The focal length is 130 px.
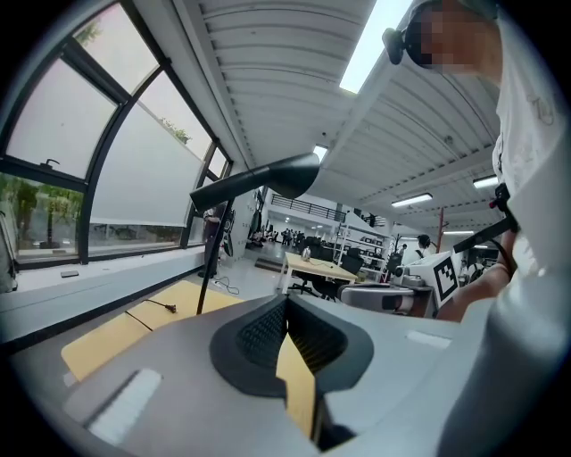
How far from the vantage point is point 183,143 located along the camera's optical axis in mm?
1523

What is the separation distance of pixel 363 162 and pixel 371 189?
137.4 centimetres

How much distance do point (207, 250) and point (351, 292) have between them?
2.76 metres

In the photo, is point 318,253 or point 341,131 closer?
point 341,131

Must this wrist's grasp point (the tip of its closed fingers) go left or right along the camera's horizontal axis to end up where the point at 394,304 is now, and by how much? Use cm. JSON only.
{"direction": "right", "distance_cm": 14.2}

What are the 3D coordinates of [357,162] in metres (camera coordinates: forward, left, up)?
(2.495, -1.538, 1.392)

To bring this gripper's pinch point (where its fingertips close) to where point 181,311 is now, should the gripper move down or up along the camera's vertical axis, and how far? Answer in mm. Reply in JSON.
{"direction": "down", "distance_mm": 251}

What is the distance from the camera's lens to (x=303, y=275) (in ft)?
7.60

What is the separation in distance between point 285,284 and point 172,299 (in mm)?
1458

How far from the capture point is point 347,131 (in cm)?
158.2

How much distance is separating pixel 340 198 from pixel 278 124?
122.20 inches

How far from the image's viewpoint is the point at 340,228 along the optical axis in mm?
4360

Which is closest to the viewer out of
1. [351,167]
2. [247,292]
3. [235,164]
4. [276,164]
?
[276,164]

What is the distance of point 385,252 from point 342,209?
2.18 meters

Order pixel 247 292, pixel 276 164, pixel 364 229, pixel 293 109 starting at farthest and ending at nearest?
pixel 364 229 > pixel 247 292 > pixel 293 109 > pixel 276 164

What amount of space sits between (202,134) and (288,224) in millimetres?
3959

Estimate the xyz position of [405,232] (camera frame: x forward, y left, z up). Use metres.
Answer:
(3.824, -4.262, -0.148)

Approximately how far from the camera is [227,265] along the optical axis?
9.800 ft

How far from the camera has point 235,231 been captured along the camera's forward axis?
303.8 cm

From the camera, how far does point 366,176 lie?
2.87 metres

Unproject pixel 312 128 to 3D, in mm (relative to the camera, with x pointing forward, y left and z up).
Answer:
(1937, -469, 1690)

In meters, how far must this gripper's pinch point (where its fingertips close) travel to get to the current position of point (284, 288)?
1.78

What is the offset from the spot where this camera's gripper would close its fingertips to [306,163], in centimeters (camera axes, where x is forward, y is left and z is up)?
(19.7, -4.5, 21.1)

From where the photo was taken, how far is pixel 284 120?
190.4 cm

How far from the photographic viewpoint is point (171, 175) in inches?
60.51

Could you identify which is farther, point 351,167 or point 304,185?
point 351,167

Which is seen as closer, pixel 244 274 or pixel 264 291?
pixel 264 291
